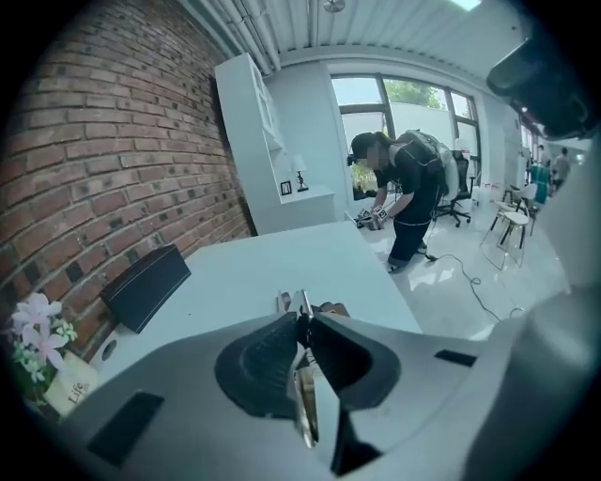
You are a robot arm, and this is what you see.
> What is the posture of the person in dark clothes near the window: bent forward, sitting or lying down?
Bent forward
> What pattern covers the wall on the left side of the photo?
Reddish-brown brickwork
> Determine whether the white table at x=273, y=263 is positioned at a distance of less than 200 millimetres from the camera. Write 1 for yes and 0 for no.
0
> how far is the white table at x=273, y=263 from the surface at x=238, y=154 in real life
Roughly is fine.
Approximately 872 millimetres.
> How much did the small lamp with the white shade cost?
The photo can't show how much the lamp cost.
